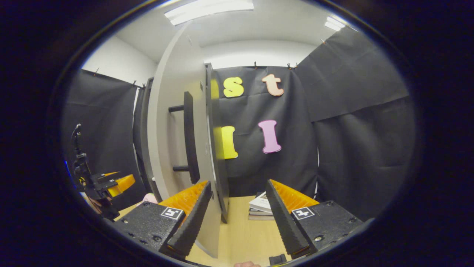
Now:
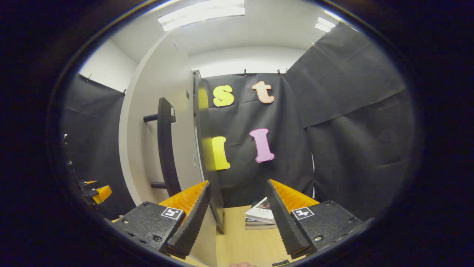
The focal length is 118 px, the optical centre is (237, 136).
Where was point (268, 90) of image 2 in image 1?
[277, 83]
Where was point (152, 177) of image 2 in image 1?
[175, 162]
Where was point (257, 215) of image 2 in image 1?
[260, 205]
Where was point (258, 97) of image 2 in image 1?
[268, 89]
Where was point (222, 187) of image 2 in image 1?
[229, 176]
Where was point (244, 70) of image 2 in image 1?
[254, 63]
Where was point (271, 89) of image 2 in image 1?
[281, 82]
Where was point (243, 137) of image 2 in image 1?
[251, 128]
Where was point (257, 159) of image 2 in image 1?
[264, 150]
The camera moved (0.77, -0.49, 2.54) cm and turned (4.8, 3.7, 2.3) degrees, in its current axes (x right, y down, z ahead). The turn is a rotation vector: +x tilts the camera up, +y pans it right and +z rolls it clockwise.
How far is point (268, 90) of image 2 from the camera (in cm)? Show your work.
Match in image 1: (277, 83)
Lens distortion: too large to triangulate
Estimated depth: about 100.0 cm
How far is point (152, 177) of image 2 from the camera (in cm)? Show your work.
Match in image 1: (175, 162)
Lens distortion: too large to triangulate
Estimated depth: about 10.8 cm
